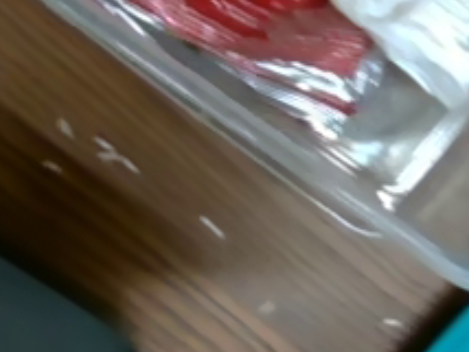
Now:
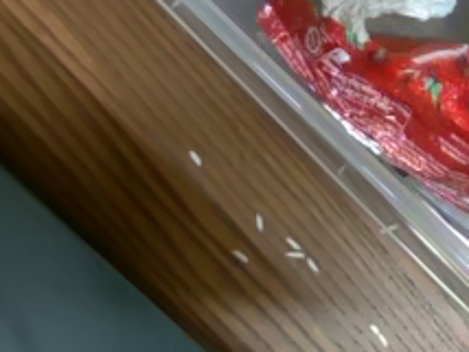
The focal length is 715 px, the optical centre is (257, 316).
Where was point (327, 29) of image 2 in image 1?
out of view
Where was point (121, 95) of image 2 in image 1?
out of view
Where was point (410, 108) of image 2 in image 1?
out of view
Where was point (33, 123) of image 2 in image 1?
out of view
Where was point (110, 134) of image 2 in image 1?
out of view
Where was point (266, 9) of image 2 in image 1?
out of view
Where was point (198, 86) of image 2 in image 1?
out of view
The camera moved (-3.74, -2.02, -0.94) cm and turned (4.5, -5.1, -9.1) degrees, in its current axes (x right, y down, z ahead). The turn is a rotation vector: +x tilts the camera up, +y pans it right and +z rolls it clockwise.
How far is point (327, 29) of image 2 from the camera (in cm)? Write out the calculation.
Same point in image 1: out of view, so can't triangulate
Estimated depth ≈ 22.7 cm
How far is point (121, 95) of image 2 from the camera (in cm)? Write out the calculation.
Same point in image 1: out of view, so can't triangulate
Estimated depth ≈ 27.0 cm
